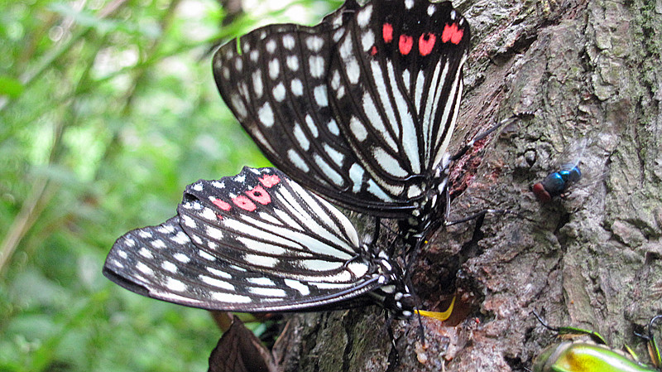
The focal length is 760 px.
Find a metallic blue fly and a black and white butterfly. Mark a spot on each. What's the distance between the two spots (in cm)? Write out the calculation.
Metallic blue fly: at (561, 176), depth ≈ 11.1 cm
Black and white butterfly: at (257, 252), depth ≈ 13.0 cm
Difference across the image ≈ 4.8 cm
Depth difference = 13.0 - 11.1 = 1.9 cm
Distance = √(difference across the image² + depth difference²) = √(4.8² + 1.9²) = 5.2 cm
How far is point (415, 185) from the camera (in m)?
0.128
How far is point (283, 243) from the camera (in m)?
0.133
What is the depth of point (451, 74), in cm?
12.2
